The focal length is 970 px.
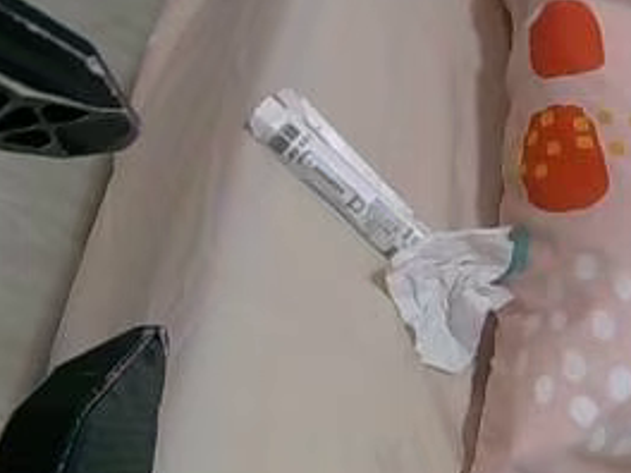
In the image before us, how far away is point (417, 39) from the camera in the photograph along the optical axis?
0.681 m

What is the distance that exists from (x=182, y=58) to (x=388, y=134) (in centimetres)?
19.8

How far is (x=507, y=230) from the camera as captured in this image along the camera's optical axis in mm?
579

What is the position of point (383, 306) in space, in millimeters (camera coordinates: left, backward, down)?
(-40, -561, 41)

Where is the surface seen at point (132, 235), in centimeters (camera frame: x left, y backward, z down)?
(11.0, -61.0, 0.0)

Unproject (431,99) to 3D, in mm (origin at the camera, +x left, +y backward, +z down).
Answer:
(-78, -658, -91)

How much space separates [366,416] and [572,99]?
0.227m

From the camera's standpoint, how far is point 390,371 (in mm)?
542

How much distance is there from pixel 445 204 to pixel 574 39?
130 millimetres

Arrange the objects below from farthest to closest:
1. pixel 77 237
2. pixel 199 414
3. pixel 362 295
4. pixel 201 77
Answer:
pixel 77 237, pixel 201 77, pixel 362 295, pixel 199 414

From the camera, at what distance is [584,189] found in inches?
21.83

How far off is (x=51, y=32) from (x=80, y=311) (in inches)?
16.37

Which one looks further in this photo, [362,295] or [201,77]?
[201,77]

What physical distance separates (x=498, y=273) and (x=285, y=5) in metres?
0.227

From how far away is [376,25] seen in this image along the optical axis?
668mm

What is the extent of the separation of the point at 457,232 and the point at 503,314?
5.4 cm

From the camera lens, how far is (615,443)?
0.513m

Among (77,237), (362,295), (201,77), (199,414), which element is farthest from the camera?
(77,237)

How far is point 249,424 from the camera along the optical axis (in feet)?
1.593

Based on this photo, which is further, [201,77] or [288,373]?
[201,77]

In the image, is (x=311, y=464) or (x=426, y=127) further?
(x=426, y=127)

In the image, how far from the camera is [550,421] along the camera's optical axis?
50.4cm

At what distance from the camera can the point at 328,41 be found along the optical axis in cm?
63.9
